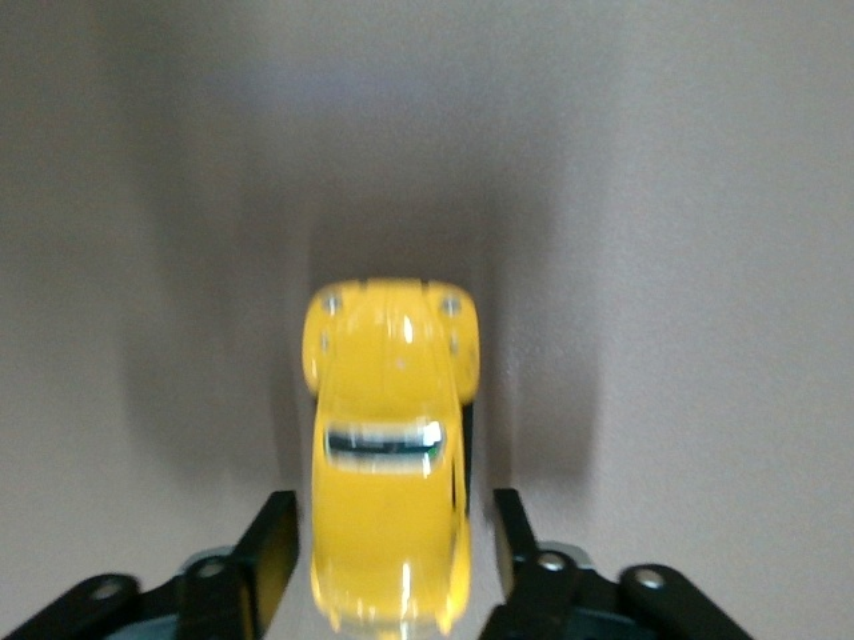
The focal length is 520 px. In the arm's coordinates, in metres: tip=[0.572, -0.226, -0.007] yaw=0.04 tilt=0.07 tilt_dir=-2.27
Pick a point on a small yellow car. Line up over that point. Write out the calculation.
Small yellow car: at (390, 346)
Where the gripper would land: (396, 509)
Offset right in the picture ≈ 0.002 m
Offset up in the picture ≈ 0.060 m
Picture right, in the arm's axes = (cos(yaw), sin(yaw)) = (cos(0.04), sin(0.04)) = (0.999, 0.040)
Picture up, in the arm's axes = (-sin(yaw), cos(yaw)) = (-0.040, 0.999)
Move = offset right × picture right + offset up × picture up = 0.002 × (0.999, 0.040) + 0.060 × (-0.040, 0.999) = (0.000, 0.060) m
New position = tip + move = (0.572, -0.226) + (0.000, 0.060) = (0.572, -0.166) m
Length of the move = √(0.000² + 0.060²) = 0.060 m
Already lined up (within 0.02 m)? 0.060 ≥ 0.02, so no
